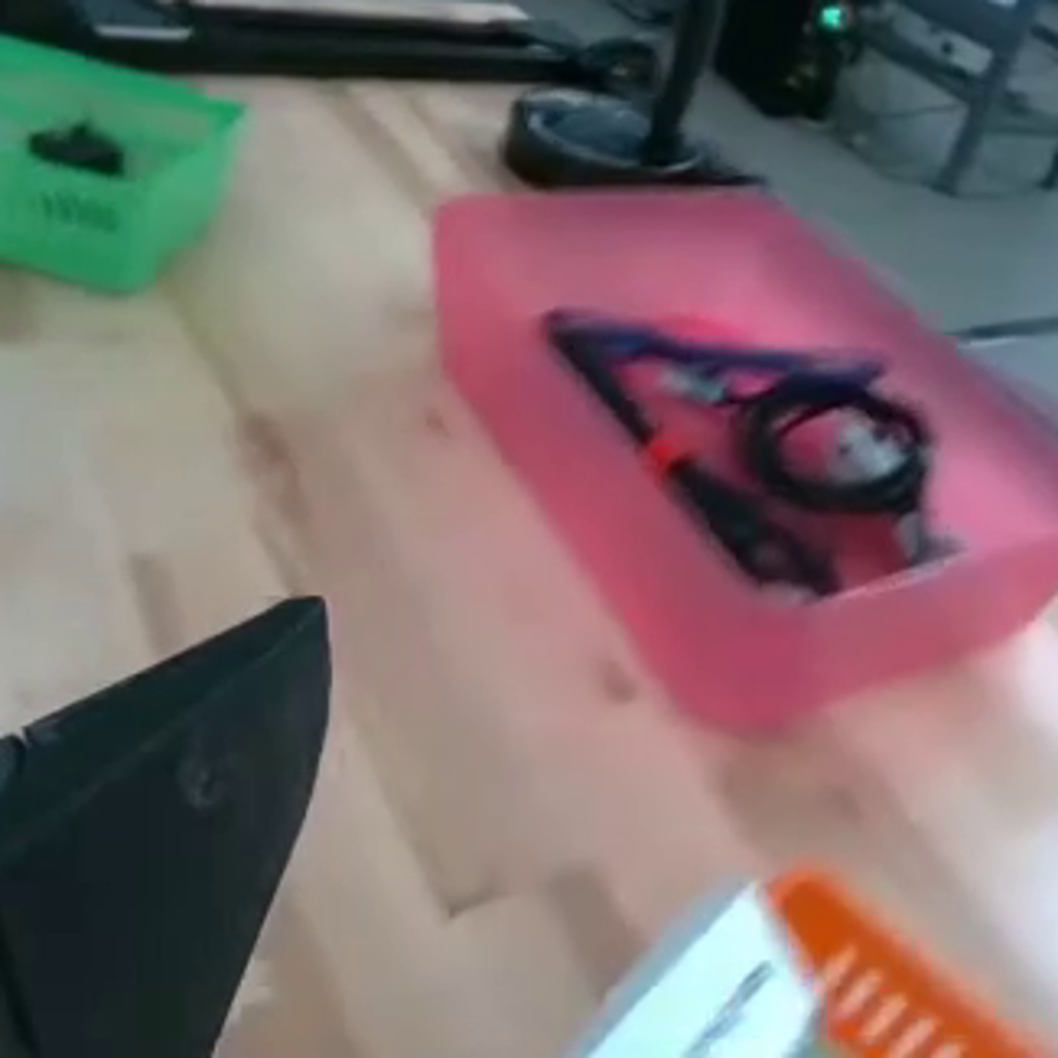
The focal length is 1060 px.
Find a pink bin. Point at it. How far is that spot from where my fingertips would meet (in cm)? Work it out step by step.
Where the fingertips would meet: pixel (756, 659), depth: about 10.9 cm
Pink bin: pixel (646, 255), depth: about 52.1 cm
Ahead = object depth - fingertip depth = 52.1 - 10.9 = 41.2 cm
Right of the fingertips: about -1.4 cm
Down from the fingertips: about -12.8 cm
Straight-line distance = sqrt(ahead^2 + right^2 + down^2) = sqrt(41.2^2 + (-1.4)^2 + (-12.8)^2) = 43.2 cm
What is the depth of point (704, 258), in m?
0.540
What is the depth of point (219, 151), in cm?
49.2
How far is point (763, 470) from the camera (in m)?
0.443
